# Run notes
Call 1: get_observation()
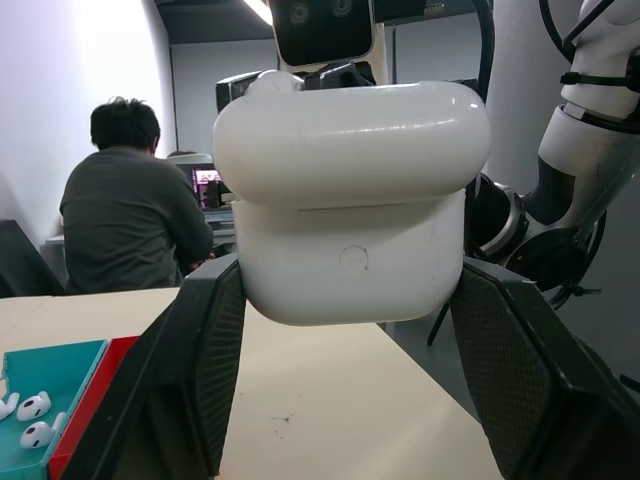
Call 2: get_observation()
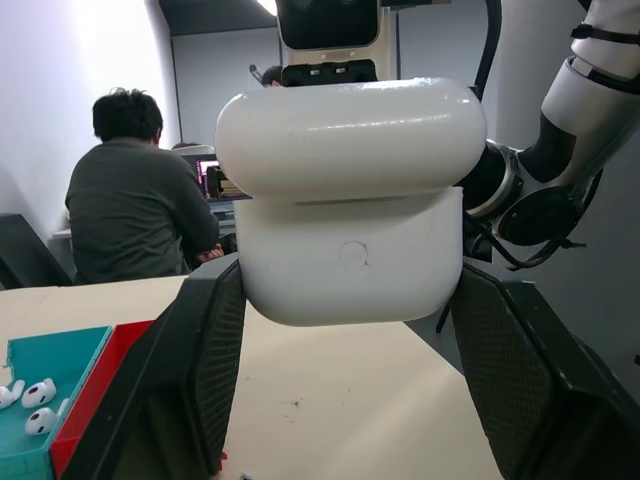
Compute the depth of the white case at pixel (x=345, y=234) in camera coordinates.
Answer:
approximately 3.3in
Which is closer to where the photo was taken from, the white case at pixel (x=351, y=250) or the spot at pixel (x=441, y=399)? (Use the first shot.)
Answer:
the white case at pixel (x=351, y=250)
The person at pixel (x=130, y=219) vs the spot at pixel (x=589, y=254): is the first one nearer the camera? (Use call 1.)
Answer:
nope
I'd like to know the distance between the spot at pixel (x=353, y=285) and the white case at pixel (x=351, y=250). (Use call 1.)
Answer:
approximately 0.3in
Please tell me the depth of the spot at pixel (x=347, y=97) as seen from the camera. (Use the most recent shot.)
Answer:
approximately 2.9in
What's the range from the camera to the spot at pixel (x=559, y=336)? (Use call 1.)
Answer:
approximately 2.4in
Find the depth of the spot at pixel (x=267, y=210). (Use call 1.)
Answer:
approximately 3.3in
